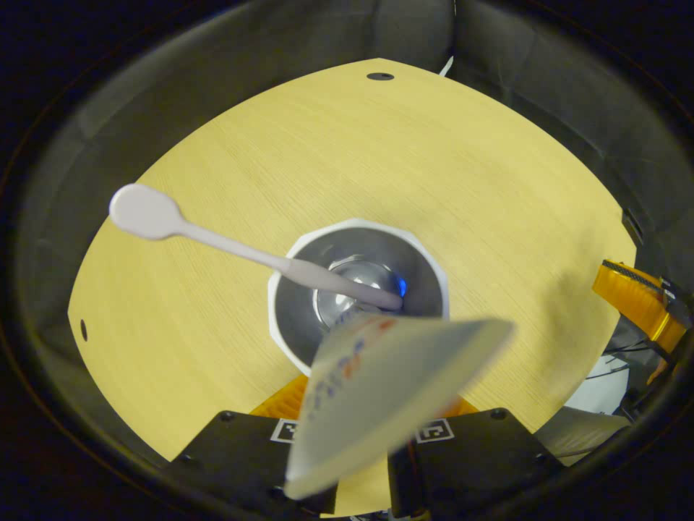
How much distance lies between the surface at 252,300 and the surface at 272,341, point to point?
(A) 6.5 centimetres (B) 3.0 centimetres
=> (A) 6.5 centimetres
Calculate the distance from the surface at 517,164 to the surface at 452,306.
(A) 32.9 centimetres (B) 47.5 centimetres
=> (A) 32.9 centimetres
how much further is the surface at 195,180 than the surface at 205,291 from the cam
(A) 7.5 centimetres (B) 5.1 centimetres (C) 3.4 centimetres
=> (A) 7.5 centimetres
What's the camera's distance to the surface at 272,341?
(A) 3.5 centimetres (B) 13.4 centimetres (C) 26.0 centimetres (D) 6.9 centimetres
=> (C) 26.0 centimetres
